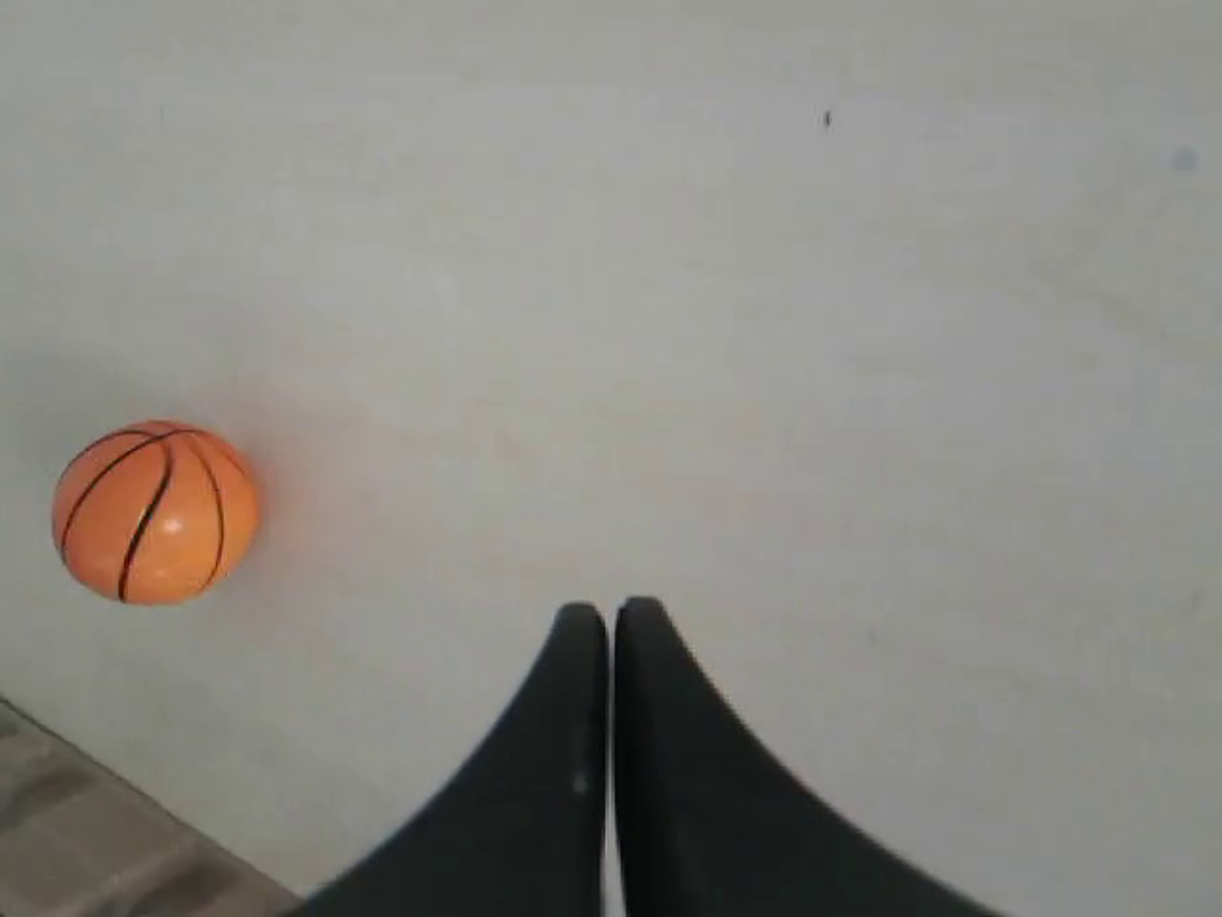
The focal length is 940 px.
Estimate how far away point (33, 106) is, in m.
0.407
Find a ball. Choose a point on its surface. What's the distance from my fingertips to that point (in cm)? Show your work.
Where the fingertips would meet: at (620, 685), depth: about 12.0 cm
Ball: at (155, 509), depth: about 28.9 cm
Ahead = object depth - fingertip depth = 28.9 - 12.0 = 16.9 cm
Right of the fingertips: about -14.0 cm
Down from the fingertips: about -0.7 cm
Distance = sqrt(ahead^2 + right^2 + down^2) = sqrt(16.9^2 + (-14.0)^2 + (-0.7)^2) = 22.0 cm
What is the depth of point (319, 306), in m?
0.323
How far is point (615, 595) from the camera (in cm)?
26.5
